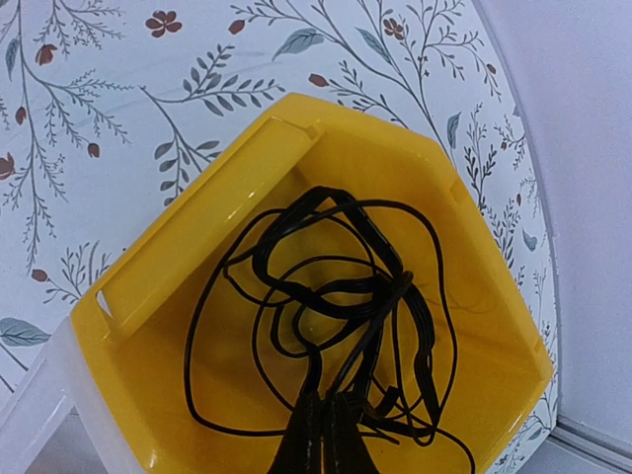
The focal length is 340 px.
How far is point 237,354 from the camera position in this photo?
14.7 centimetres

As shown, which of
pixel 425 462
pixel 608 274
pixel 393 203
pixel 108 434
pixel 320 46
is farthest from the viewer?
pixel 608 274

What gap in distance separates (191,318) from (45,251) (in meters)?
0.074

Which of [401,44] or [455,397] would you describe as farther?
[401,44]

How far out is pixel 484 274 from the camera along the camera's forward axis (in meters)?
0.108

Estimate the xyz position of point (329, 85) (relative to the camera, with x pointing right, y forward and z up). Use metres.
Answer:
(0.006, 0.163, 0.077)

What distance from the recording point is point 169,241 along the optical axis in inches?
3.98

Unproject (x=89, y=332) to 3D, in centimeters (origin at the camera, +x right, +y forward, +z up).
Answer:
(-7.3, 8.8, -3.1)

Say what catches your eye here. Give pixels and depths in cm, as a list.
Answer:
- yellow bin (198, 193): 10.7 cm

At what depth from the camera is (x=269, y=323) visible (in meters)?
0.152

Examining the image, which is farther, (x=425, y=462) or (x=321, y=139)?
(x=425, y=462)

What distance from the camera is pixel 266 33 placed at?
0.148 meters

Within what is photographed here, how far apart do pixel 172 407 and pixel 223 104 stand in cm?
12.6

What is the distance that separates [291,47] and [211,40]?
4.1cm

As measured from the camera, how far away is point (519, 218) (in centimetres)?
23.1

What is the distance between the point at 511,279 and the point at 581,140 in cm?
21.0

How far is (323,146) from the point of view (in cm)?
11.5

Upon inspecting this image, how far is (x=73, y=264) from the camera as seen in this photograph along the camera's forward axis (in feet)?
0.395
